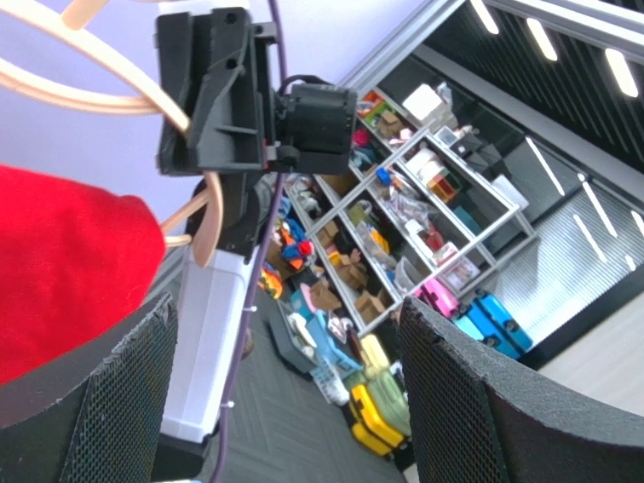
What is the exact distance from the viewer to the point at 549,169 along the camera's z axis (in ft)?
15.851

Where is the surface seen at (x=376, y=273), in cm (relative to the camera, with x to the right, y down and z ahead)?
(46.2, 28.0, 487.2)

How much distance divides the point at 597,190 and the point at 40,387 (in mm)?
4981

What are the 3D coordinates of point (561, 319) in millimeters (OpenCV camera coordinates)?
(1737, 569, 4124)

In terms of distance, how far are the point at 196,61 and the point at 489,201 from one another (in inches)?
182.82

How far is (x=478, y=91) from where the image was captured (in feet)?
17.725

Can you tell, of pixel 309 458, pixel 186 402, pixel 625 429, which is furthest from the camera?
pixel 309 458

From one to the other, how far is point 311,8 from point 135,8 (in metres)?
0.229

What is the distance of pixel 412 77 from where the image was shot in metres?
5.815

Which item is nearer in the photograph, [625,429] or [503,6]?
[625,429]

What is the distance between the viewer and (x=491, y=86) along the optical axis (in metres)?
5.384

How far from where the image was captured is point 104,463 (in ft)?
0.294

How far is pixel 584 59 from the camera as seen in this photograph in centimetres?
368.0

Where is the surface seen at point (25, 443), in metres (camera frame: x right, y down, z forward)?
(-0.035, 0.024, 0.063)

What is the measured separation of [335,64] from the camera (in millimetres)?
787

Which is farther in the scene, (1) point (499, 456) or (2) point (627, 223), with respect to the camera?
(2) point (627, 223)

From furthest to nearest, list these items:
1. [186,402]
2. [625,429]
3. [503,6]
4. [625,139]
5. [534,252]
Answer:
[534,252] → [625,139] → [503,6] → [186,402] → [625,429]

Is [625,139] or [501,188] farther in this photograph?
[501,188]

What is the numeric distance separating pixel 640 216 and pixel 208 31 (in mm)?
4547

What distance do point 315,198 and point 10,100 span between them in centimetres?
552.7

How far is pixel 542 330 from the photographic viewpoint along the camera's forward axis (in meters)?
4.149

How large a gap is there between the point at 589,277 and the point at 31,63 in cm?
426.1

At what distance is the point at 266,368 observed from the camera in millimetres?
3700
